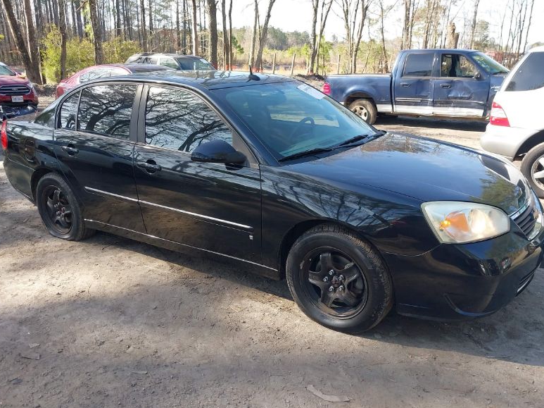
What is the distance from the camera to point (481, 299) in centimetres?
285

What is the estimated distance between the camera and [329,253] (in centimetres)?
317

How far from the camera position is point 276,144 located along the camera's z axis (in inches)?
140

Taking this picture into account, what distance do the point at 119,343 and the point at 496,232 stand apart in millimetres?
2520

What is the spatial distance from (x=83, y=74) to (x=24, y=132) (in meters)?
7.41

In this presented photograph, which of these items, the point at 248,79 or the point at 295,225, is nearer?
the point at 295,225

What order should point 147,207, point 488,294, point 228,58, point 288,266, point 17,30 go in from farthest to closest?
point 228,58 → point 17,30 → point 147,207 → point 288,266 → point 488,294

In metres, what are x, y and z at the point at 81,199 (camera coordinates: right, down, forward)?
(-1.80, -0.05, 4.57)

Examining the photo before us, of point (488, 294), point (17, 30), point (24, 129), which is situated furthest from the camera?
point (17, 30)

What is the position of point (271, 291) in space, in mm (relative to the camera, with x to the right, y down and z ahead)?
(-6, 703, 3870)

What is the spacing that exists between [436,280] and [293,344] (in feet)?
3.29

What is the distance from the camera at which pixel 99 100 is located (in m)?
4.48

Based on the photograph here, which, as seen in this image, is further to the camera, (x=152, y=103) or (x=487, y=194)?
(x=152, y=103)

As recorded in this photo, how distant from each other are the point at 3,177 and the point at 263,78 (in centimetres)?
518

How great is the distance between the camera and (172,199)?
12.6 feet

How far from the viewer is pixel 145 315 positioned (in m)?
3.56

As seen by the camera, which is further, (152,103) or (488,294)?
(152,103)

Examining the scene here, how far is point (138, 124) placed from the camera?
4072 mm

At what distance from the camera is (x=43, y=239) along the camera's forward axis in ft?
16.5

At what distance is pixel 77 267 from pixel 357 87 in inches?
357

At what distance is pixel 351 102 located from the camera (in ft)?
39.8

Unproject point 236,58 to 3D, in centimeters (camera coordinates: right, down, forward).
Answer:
(-495, -2037, 6800)

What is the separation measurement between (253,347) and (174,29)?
191 feet
